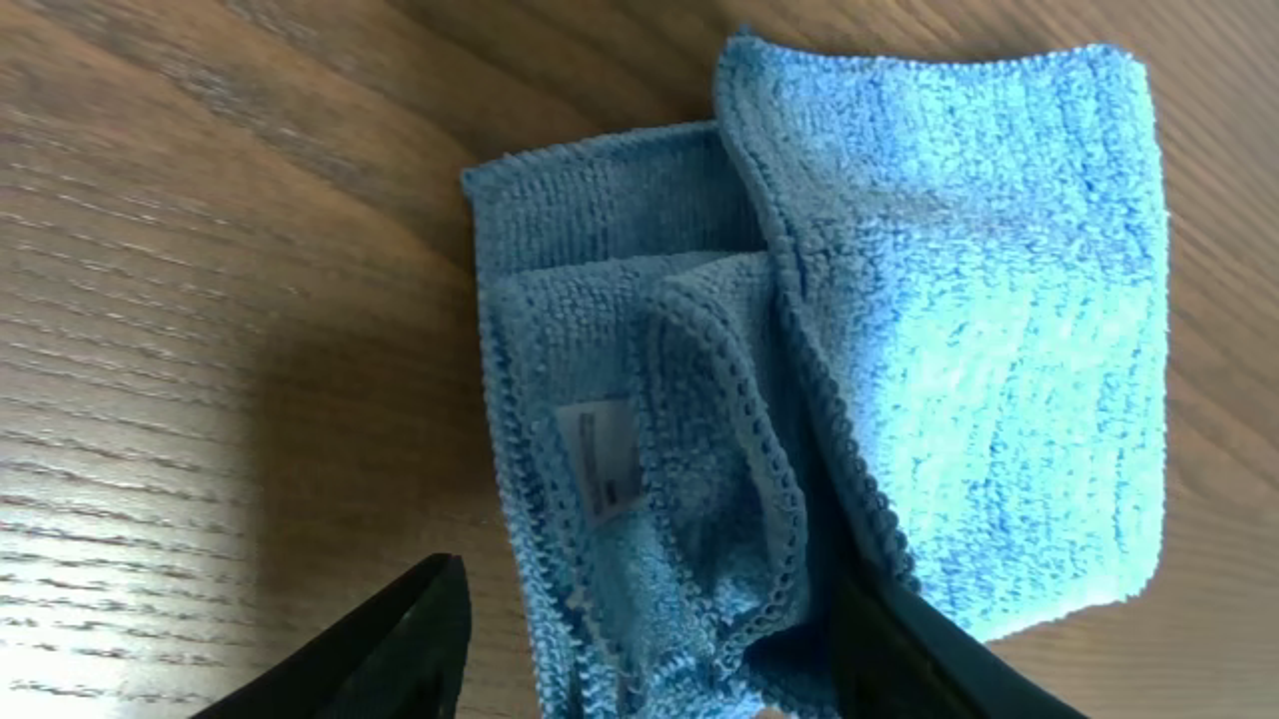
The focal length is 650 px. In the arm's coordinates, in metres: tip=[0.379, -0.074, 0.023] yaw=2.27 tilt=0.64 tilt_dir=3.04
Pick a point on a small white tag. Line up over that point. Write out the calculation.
Small white tag: pixel (594, 464)
Where the gripper would land: (627, 582)
Offset right in the image ≈ -0.004 m
Offset up in the image ≈ 0.017 m
Image right, in the arm's axes = (cos(yaw), sin(yaw)) = (cos(2.27), sin(2.27)) = (-0.644, 0.765)
Image up, in the arm's axes = (-sin(yaw), cos(yaw)) = (-0.765, -0.644)
Move = offset right × image right + offset up × image up = -0.004 × (-0.644, 0.765) + 0.017 × (-0.765, -0.644) = (-0.010, -0.014) m
Target = tip + move = (0.379, -0.074) + (-0.010, -0.014) = (0.369, -0.088) m
Length of the move = √((-0.010)² + (-0.014)²) = 0.017 m
Already lined up (within 0.02 m)? 0.017 < 0.02, so yes
